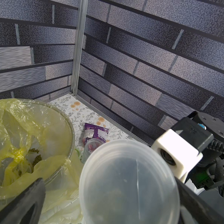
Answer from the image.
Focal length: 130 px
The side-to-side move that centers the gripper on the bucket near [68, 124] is 0.094 meters to the left.
